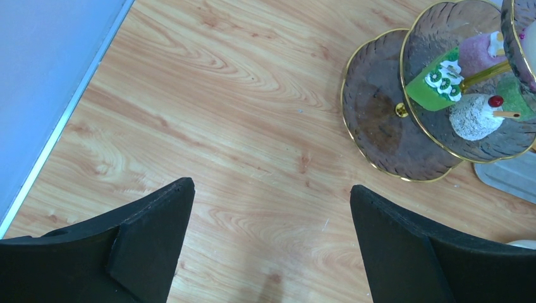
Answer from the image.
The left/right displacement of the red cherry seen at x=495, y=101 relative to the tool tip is 23.2 centimetres right.
